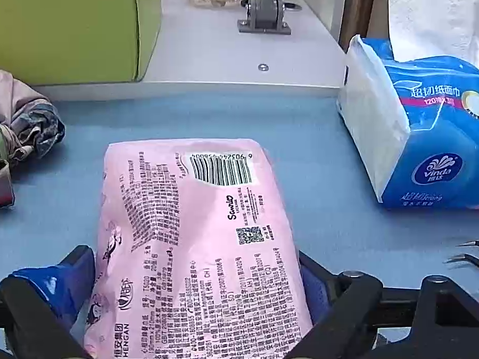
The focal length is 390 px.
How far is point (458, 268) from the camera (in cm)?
15.1
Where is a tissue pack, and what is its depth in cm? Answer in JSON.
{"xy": [443, 133], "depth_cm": 14.5}
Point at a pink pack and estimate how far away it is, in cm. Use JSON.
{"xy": [198, 276], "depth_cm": 10.9}
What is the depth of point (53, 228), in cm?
17.5
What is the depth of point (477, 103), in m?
0.15
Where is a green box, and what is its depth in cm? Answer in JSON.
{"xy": [69, 10], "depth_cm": 21.4}
